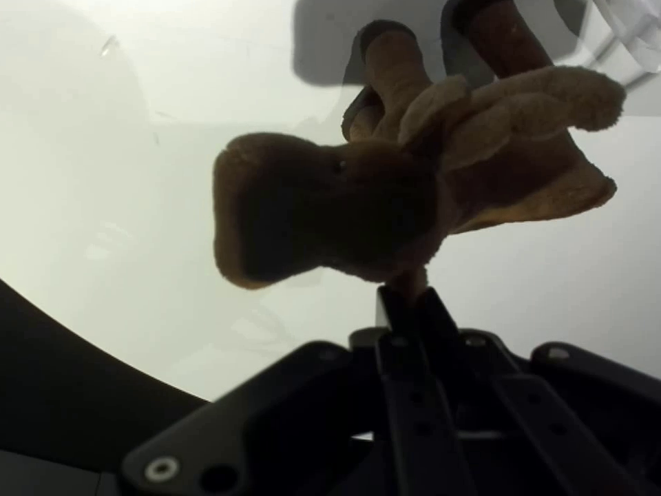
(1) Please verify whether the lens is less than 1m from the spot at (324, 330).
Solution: yes
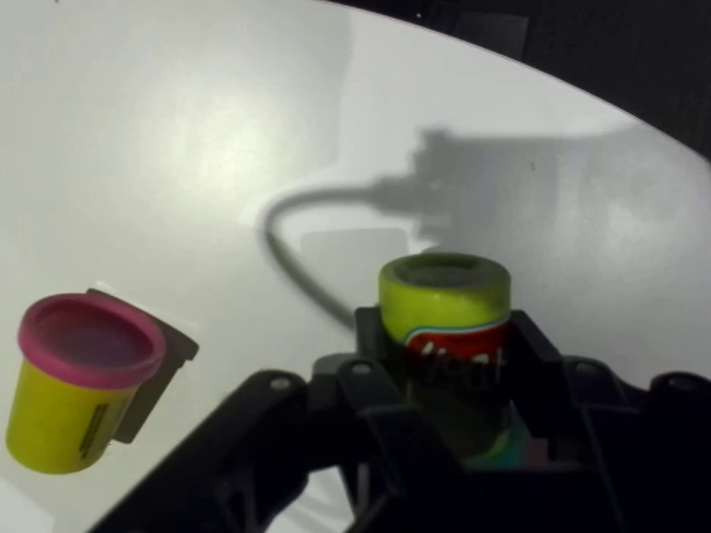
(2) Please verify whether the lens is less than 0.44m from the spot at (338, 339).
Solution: yes
